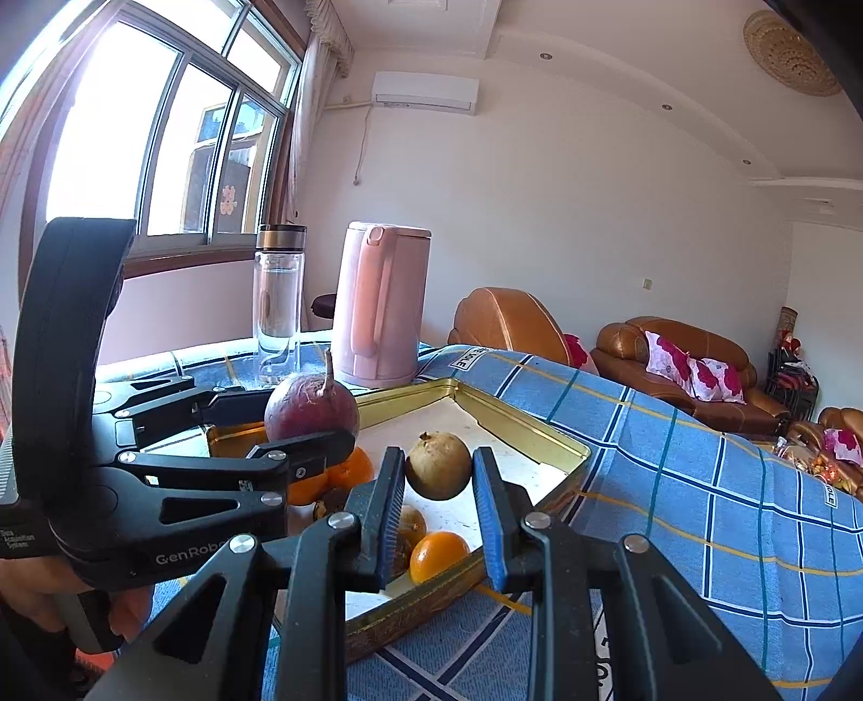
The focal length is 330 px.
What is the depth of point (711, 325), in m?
2.426
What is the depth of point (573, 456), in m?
0.289
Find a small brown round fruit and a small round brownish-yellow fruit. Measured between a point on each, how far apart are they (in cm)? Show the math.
Small brown round fruit: pixel (411, 524), depth ~ 20.2 cm
Small round brownish-yellow fruit: pixel (438, 461), depth ~ 11.0 cm
Difference in the image plane ~ 7.2 cm
Depth difference = 20.2 - 11.0 = 9.2 cm
Distance = sqrt(difference in the image plane**2 + depth difference**2) = sqrt(7.2**2 + 9.2**2) = 11.7 cm
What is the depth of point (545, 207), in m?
2.220
